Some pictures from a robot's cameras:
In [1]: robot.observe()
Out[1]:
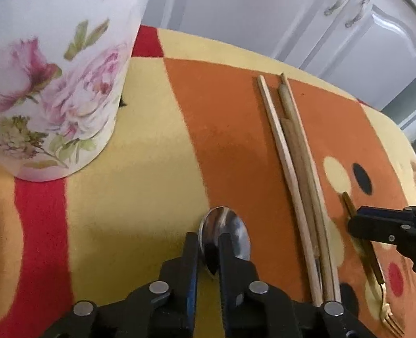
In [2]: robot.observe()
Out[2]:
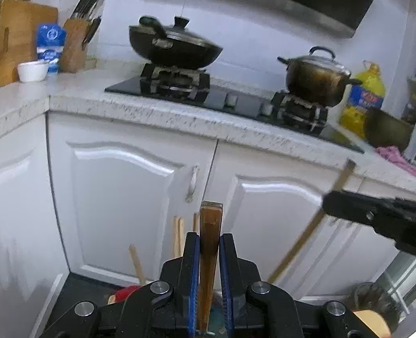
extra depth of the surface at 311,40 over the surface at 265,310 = 85.7 cm
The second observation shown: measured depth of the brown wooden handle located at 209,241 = 11.3 cm
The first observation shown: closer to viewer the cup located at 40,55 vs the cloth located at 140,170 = The cup
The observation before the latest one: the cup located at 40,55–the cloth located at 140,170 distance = 9.6 cm
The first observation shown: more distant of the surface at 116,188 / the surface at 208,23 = The surface at 208,23
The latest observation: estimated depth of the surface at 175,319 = 6.6 cm
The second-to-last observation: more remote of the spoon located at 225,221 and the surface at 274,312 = The spoon located at 225,221
